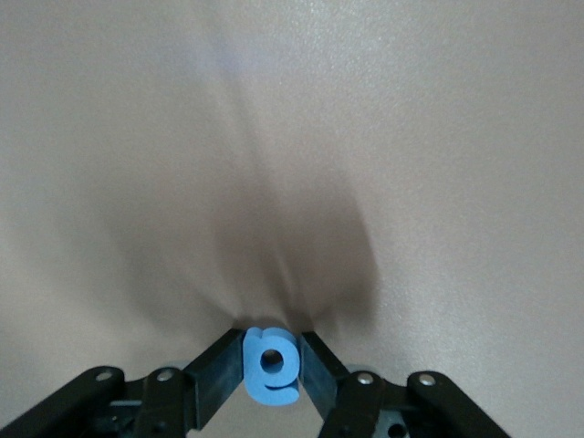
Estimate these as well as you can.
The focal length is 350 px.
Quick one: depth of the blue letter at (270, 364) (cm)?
14.7 cm
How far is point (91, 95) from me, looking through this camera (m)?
0.129 m
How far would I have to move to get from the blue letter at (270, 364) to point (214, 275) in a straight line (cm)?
4.4 cm
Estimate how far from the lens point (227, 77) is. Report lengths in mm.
127 mm
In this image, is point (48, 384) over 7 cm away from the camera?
yes
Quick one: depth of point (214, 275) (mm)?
145 mm
